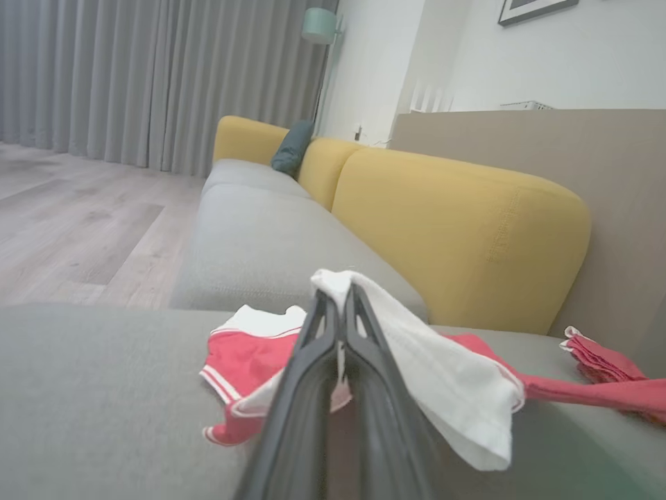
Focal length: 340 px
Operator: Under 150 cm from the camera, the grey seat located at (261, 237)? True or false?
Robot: True.
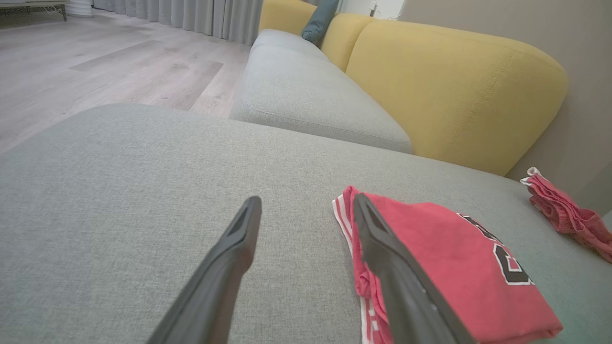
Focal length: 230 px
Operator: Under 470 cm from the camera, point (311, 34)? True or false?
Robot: True.
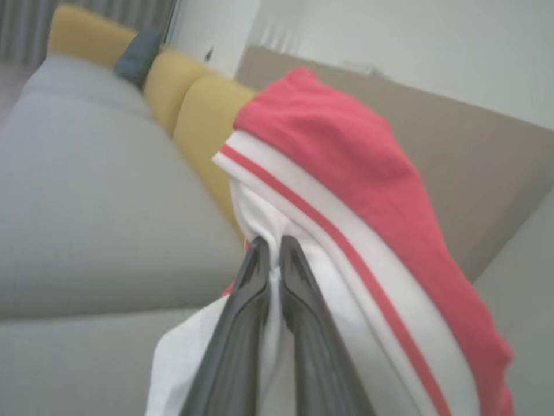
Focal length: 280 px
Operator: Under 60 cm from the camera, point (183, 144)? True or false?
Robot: False.
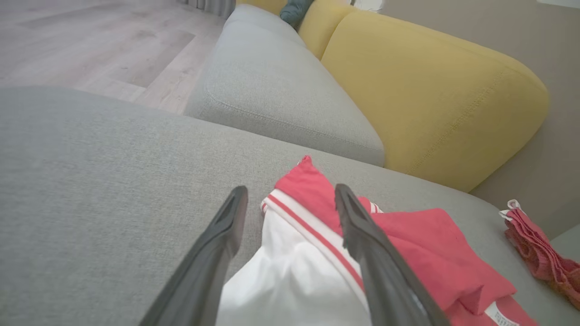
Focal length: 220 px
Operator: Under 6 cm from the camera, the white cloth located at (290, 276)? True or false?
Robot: False.
